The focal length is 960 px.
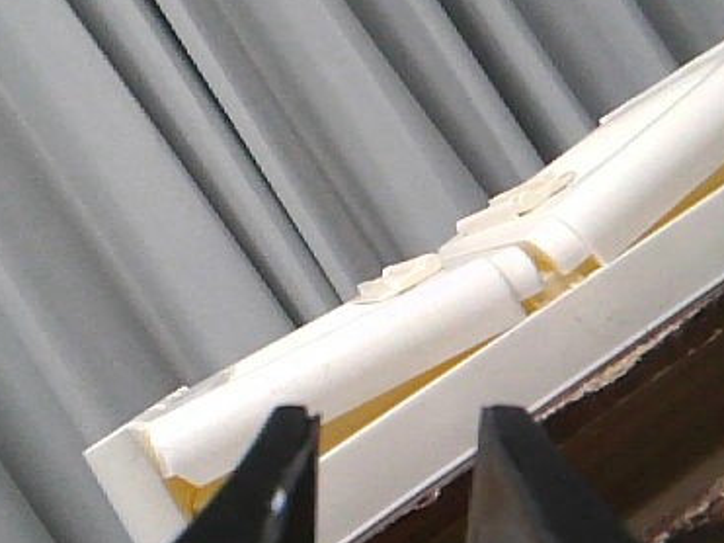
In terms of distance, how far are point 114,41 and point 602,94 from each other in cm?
49.8

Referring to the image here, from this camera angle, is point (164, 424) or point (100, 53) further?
point (100, 53)

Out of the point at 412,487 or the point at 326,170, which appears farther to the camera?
the point at 326,170

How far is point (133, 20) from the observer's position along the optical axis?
0.86 metres

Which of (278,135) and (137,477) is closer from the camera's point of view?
(137,477)

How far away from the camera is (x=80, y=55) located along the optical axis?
2.772ft

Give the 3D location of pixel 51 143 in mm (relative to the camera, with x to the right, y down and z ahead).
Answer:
(-275, -114, 861)

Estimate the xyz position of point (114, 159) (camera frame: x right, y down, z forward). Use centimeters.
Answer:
(-21.8, -9.9, 85.2)

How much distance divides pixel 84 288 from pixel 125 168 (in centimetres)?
11.0

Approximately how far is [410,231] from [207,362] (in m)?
0.22

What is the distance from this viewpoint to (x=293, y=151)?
0.89 metres

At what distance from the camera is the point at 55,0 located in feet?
2.77

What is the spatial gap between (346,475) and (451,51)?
67.6cm

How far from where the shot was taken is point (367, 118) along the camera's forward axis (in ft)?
2.93

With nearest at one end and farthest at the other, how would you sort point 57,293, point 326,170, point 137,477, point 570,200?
point 137,477 → point 570,200 → point 57,293 → point 326,170

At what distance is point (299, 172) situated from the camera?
0.88 meters

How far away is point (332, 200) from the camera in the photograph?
2.952 feet

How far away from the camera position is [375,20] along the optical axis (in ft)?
3.05

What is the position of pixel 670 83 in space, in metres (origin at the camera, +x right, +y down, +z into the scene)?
(0.147, -0.090, 0.451)

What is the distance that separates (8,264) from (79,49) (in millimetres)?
196

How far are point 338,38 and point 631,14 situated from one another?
12.85 inches

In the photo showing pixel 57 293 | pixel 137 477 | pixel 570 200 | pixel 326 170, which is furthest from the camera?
pixel 326 170

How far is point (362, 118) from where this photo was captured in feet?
2.94
